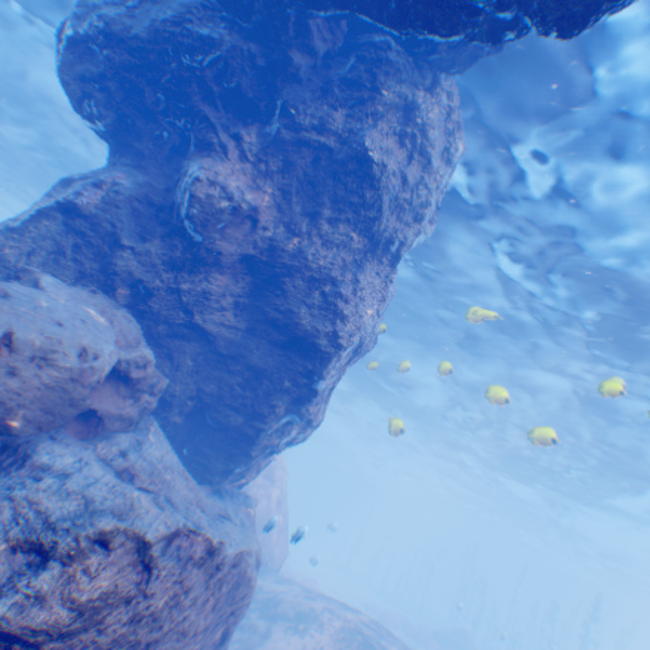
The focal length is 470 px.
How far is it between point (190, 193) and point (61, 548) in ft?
16.7

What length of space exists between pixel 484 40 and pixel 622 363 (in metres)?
14.0

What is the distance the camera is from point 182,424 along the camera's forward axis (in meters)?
10.2

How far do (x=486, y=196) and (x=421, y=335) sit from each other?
1032 cm

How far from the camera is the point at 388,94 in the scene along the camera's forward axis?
26.8 feet

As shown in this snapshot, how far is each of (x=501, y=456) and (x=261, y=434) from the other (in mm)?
27972

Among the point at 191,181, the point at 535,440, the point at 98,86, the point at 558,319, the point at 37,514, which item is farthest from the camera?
the point at 558,319

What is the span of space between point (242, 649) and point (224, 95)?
481 inches

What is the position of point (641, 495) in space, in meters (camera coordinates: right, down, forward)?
(18.46, 9.85, 26.59)

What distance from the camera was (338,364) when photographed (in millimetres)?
10013

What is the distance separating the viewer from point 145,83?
800cm

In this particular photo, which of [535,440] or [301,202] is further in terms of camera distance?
[535,440]

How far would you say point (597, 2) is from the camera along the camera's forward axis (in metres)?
4.43

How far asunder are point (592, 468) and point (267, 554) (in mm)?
19332

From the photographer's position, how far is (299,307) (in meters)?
8.90

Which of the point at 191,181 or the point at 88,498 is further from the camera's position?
the point at 191,181

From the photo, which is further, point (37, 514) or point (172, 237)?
point (172, 237)

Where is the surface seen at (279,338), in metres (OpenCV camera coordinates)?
(-0.83, 0.23, 9.12)

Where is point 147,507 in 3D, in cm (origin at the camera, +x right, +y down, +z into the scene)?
(-202, 209, 580)

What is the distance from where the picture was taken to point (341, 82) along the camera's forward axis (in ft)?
26.7

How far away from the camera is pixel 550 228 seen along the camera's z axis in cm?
1193

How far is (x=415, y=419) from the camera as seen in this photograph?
35.1 metres

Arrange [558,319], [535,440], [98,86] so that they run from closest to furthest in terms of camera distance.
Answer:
1. [98,86]
2. [535,440]
3. [558,319]
